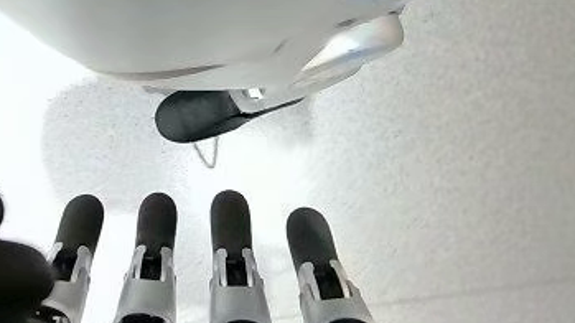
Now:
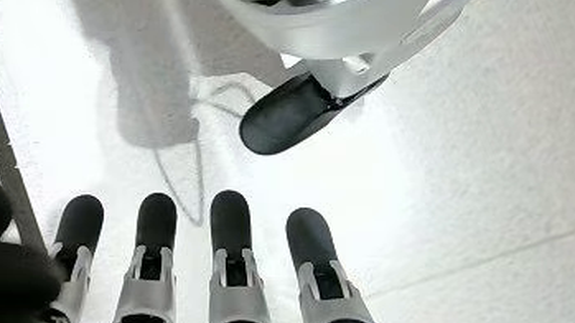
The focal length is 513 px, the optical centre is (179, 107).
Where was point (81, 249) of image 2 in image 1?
on the gripper
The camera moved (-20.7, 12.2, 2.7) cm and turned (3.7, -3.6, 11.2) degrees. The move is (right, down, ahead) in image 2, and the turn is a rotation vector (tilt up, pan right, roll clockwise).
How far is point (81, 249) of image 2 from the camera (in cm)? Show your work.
In image 1: it moves with the camera, so can't triangulate
Depth by eye ≈ 12.6 cm
